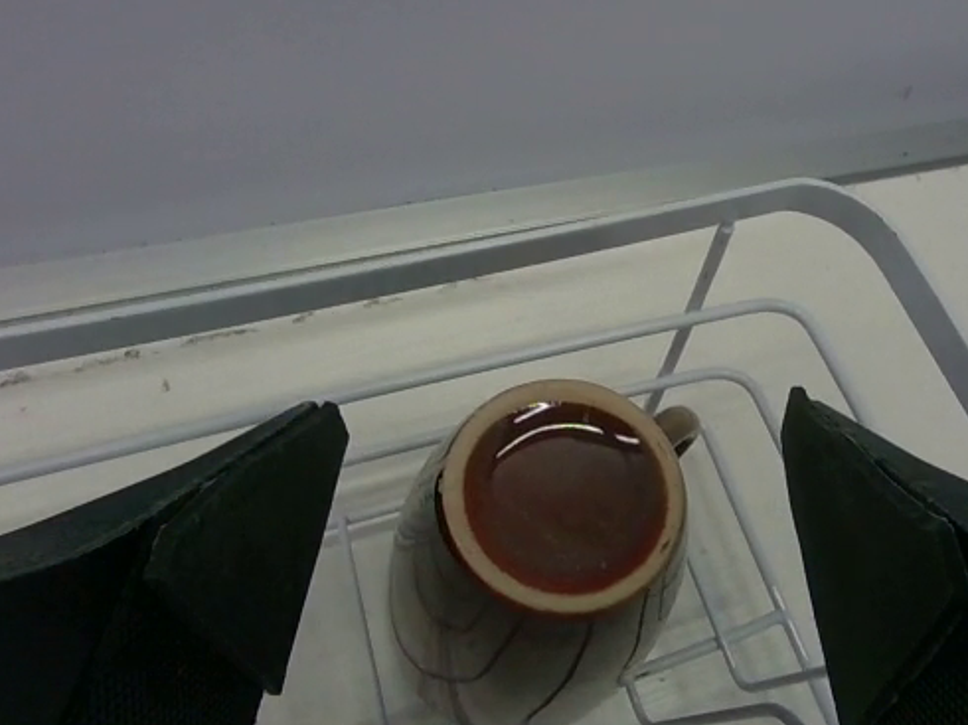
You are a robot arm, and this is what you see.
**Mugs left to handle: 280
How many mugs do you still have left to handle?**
I have 280 mugs left to handle.

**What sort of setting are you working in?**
A white wire rack on a pale surface

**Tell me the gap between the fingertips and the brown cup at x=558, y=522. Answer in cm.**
about 2.1 cm

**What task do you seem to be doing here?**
I seem to be picking up or putting down an upturned mug in a wire rack.

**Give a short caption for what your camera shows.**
Upside-down mug between gripper fingers

